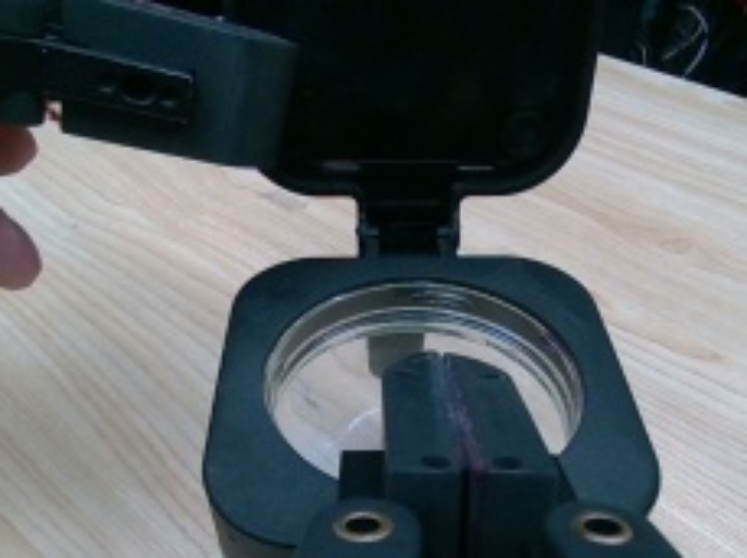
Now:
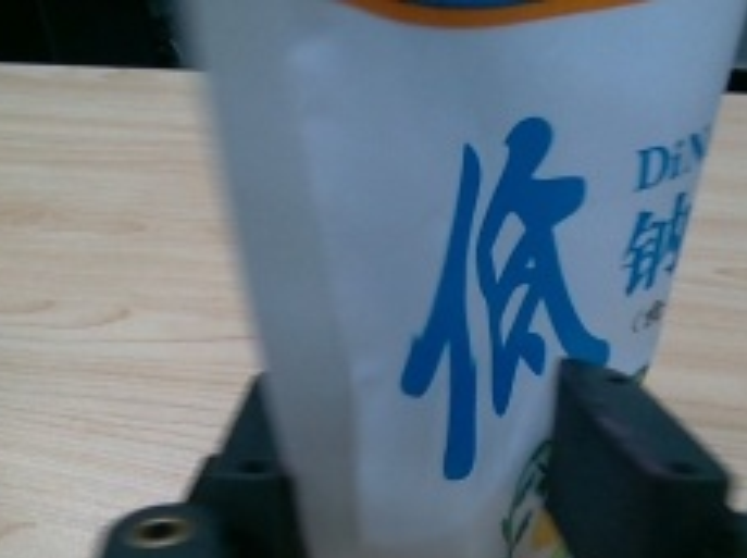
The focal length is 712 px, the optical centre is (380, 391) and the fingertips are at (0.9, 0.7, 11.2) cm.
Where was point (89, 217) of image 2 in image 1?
[742, 266]
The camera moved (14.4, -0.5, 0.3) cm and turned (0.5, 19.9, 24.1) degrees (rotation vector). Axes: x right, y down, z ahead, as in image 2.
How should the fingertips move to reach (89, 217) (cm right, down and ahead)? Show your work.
In image 1: (742, 266)
Lens distortion: small
Corrected for the turn = (742, 266) rotated by (-0.5, -19.9, -24.1) degrees = (403, 207)
Parallax in x = 403 - 89 = 314 px
Pixels from centre = 403 - 380 = 23 px
Depth = (focal length · move right - pixels from centre · move ahead) / parallax = (712 · 14.4 - 23 · 0.3) / 314 = (10252.8 - 6.9) / 314 = 10245.9 / 314 = 32.6 cm
Right of the camera = (x - centre x) · depth / focal length = (89 - 380) · 32.6 / 712 = -13.3 cm
Down from the camera = (y - centre y) · depth / focal length = (217 - 391) · 32.6 / 712 = -8.0 cm
From the fingertips = (right, down, depth) - fingertips = (-13.3, -8.0, 32.6) - (0.9, 0.7, 11.2) = (-14.2, -8.7, 21.4) cm
Would the fingertips close on that exact spot? no
